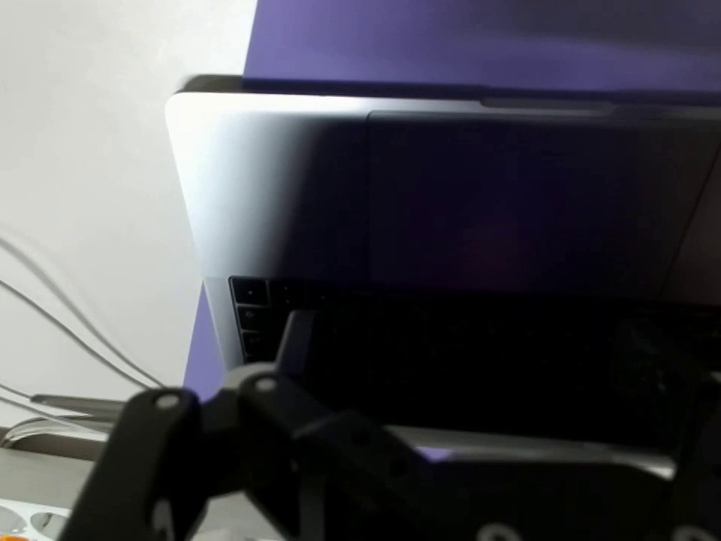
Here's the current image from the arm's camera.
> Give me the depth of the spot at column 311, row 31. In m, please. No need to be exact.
0.21 m
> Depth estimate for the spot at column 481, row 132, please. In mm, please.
221 mm
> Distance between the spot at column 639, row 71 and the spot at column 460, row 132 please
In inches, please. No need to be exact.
3 in
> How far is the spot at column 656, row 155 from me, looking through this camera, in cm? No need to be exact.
22 cm
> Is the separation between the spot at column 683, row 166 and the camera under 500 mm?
yes
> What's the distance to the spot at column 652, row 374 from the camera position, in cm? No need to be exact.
14 cm
